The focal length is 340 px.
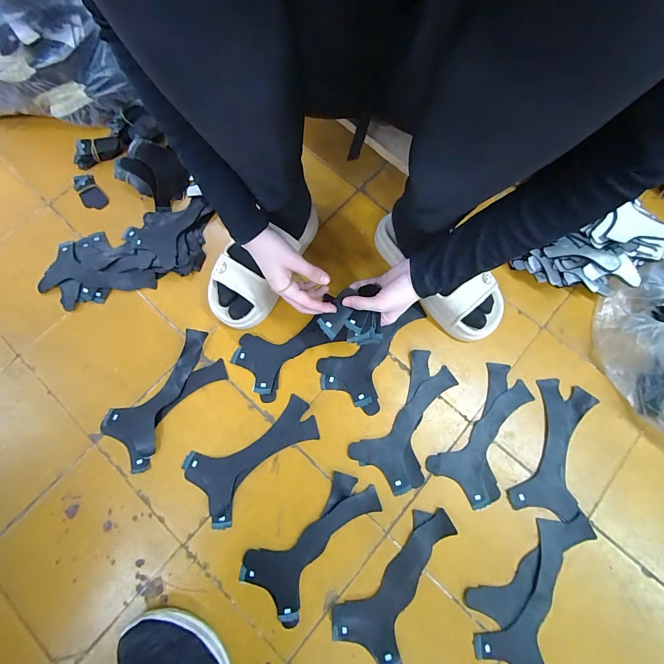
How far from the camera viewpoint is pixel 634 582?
44.2 cm

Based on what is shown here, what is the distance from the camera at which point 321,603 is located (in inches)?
17.40

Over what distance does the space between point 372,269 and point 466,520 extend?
40.3 centimetres

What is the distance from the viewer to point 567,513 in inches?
18.29

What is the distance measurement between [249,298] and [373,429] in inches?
10.71

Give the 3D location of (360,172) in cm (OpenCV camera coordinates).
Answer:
(5.4, -30.1, 63.5)

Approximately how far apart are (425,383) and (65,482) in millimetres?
553

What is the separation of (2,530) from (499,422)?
73.1 cm

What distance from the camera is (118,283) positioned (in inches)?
22.24

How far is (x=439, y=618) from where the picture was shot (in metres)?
0.43

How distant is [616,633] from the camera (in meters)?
0.43

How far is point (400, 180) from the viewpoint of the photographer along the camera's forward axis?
62.1 centimetres

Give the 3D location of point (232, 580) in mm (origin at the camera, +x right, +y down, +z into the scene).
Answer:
(-133, 332, 450)

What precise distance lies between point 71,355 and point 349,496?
1.593ft

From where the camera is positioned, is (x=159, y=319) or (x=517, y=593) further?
(x=159, y=319)

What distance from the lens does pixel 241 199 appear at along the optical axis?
40.5cm

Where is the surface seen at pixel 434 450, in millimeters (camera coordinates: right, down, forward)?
(152, 176, 496)

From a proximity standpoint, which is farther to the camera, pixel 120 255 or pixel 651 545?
pixel 120 255

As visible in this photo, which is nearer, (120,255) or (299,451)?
(299,451)

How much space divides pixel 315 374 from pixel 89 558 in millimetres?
398

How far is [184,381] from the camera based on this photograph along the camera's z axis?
20.60 inches
